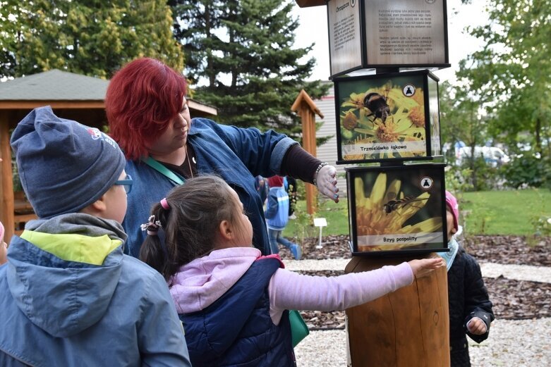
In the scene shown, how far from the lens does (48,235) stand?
1295 mm

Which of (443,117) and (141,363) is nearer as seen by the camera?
(141,363)

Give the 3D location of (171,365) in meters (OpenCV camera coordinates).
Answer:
(-0.25, 0.43, 1.33)

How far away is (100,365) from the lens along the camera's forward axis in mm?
1277

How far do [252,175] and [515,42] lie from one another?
901cm

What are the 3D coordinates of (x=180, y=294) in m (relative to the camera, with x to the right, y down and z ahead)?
(-0.29, 0.34, 1.71)

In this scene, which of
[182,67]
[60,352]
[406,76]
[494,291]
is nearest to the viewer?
[60,352]

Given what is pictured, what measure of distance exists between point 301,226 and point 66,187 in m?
8.58

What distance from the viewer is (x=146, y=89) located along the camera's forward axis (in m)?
2.21

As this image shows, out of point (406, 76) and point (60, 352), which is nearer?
point (60, 352)

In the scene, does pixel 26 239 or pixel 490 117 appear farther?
pixel 490 117

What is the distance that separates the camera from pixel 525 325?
16.8ft

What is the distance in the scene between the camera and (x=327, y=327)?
17.5 ft

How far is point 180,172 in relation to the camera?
2.31m

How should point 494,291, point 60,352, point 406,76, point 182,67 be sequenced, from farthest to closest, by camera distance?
point 182,67 → point 494,291 → point 406,76 → point 60,352

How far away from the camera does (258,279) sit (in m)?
1.72

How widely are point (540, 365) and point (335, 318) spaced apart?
201 cm

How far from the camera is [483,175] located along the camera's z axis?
21.3 meters

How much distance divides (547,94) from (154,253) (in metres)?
13.7

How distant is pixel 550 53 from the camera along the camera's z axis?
9.04 metres

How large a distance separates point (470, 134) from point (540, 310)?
56.9 ft

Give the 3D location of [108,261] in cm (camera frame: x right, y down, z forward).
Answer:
(-39, 18, 129)

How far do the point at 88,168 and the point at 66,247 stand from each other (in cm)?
22
